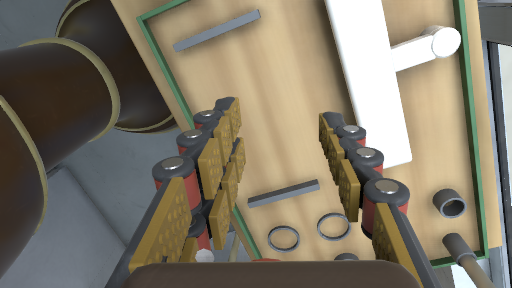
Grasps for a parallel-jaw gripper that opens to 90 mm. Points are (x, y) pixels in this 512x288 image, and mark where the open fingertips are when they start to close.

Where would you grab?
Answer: [[210, 15], [223, 46]]

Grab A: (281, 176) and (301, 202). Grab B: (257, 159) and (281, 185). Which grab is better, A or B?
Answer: A

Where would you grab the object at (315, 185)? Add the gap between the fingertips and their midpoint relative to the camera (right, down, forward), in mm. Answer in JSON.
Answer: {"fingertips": [[278, 181], [287, 202]], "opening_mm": 31, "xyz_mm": [33, 59, 374]}

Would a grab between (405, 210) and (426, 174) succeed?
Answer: No

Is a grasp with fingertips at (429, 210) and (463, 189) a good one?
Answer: Yes

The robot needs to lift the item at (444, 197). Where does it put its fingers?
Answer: [[427, 211], [467, 188]]

